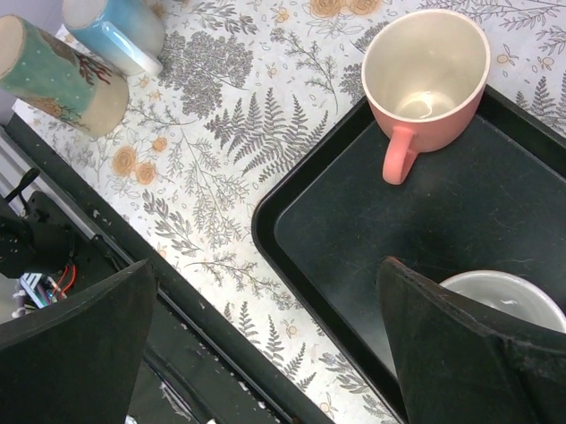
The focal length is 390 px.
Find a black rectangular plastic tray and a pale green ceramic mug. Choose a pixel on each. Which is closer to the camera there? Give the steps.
Black rectangular plastic tray: pixel (510, 205), depth ≈ 31.6 cm
Pale green ceramic mug: pixel (28, 62), depth ≈ 38.7 cm
Compare the depths: 31.6 < 38.7
Closer: black rectangular plastic tray
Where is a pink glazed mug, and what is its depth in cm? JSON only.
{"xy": [426, 66], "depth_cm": 30.9}
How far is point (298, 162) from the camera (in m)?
0.396
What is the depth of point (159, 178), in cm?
46.2
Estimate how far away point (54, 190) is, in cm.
53.1
